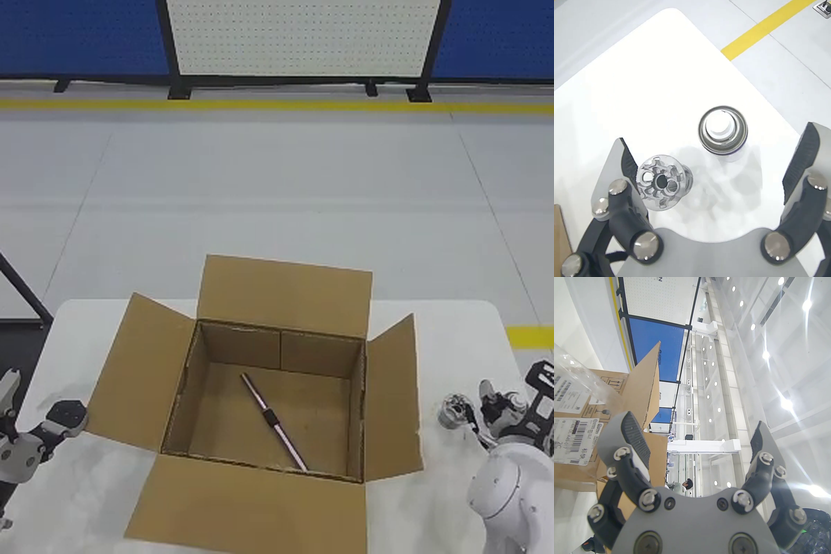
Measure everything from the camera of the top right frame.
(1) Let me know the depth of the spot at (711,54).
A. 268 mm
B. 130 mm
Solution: A
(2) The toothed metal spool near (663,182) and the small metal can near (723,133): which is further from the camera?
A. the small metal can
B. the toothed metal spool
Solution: B
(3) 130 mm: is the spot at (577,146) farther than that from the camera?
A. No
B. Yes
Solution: B
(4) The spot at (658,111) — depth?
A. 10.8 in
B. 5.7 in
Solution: A
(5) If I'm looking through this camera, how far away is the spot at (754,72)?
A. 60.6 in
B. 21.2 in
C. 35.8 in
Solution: C
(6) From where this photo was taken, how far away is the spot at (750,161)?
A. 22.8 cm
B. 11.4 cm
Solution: A
